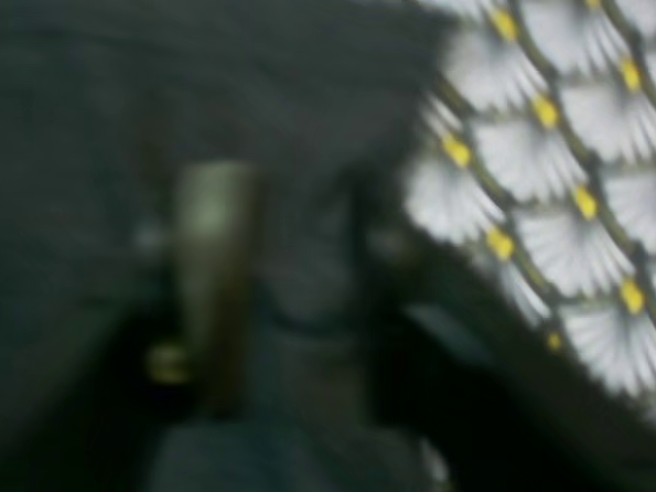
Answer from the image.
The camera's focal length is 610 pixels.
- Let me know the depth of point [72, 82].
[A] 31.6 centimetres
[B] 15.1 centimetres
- B
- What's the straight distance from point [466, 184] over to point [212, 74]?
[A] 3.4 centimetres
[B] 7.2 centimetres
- B
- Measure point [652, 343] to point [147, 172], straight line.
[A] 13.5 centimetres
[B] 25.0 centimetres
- A
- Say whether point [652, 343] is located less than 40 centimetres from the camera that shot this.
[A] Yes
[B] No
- A
